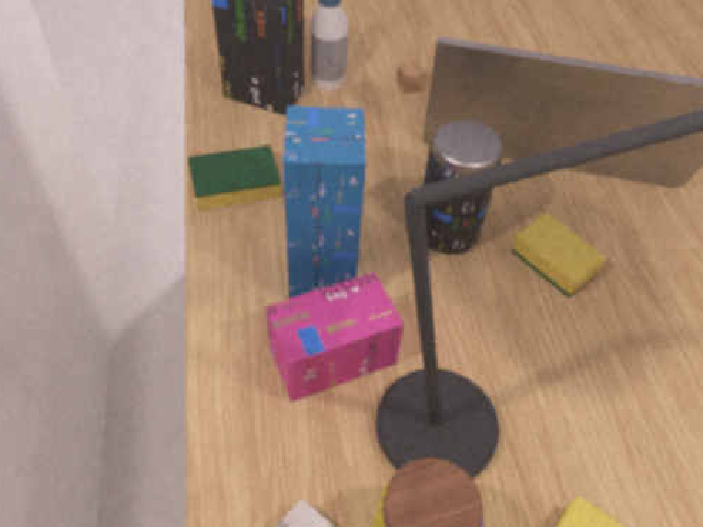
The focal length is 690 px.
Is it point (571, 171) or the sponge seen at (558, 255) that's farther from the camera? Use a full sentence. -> Of point (571, 171) and the sponge seen at (558, 255), the one with the larger depth is point (571, 171).
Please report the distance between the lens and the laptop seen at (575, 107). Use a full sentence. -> The laptop seen at (575, 107) has a depth from the camera of 77.1 cm.
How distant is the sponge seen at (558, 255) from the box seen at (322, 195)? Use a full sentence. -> Measured point to point, the box seen at (322, 195) and the sponge seen at (558, 255) are 30.1 cm apart.
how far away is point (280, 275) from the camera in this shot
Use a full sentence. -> The camera depth at point (280, 275) is 77.7 cm.
